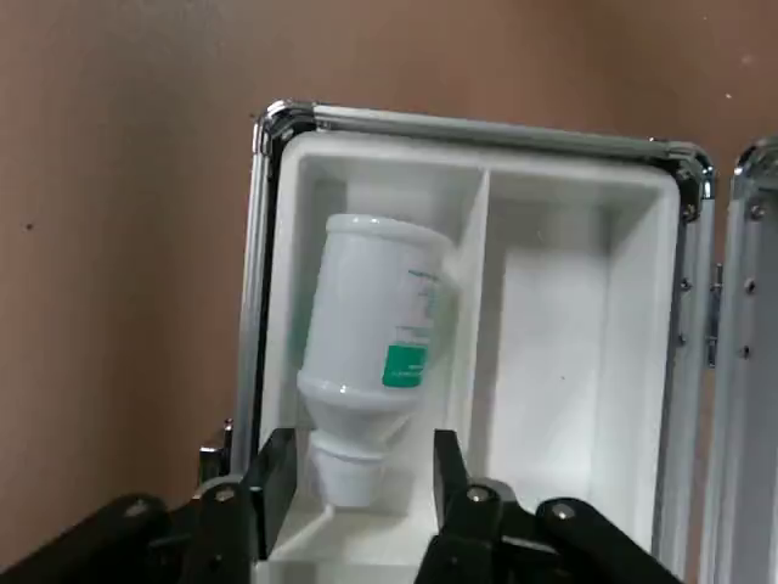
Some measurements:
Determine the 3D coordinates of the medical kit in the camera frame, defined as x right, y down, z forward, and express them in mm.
(83, 3, 201)
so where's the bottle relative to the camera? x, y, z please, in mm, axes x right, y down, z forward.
(-6, 18, 155)
